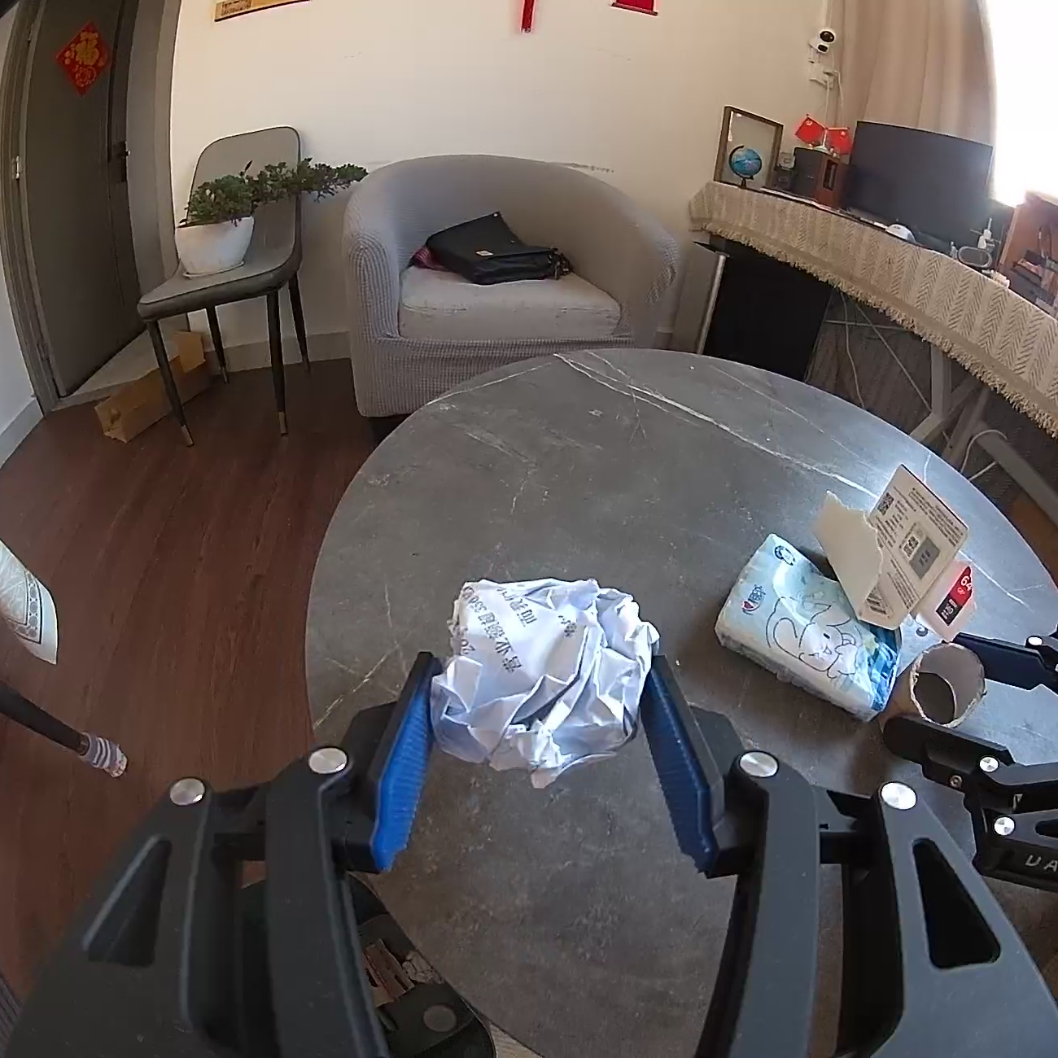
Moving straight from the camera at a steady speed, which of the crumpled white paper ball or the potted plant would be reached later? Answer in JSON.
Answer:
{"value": "the potted plant"}
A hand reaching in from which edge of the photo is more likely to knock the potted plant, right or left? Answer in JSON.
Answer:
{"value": "left"}
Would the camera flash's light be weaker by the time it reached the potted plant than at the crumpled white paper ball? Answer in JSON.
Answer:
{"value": "yes"}
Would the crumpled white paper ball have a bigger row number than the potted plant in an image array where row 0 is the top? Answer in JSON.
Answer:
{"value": "yes"}
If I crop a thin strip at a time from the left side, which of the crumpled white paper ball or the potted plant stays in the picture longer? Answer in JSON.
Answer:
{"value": "the crumpled white paper ball"}
